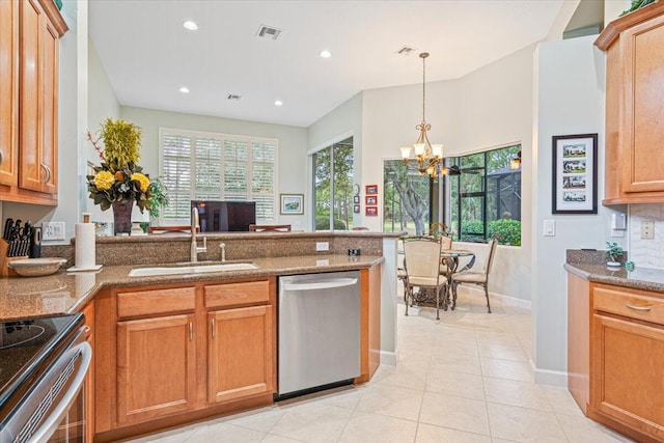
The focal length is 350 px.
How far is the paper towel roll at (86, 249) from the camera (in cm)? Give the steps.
Edges: (85, 222), (85, 270)
True size across the line of sight ~ 28.9 cm
Apparent size = 270 - 222 = 48 px
Depth = focal length * true size / apparent size = 350 * 28.9 / 48 = 210.7 cm
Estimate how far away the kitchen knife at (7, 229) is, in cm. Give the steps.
Edges: (9, 217), (7, 241)
True size across the line of sight ~ 13.5 cm
Apparent size = sqrt((9 - 7)**2 + (241 - 217)**2) = 24 px
Depth = focal length * true size / apparent size = 350 * 13.5 / 24 = 196.9 cm
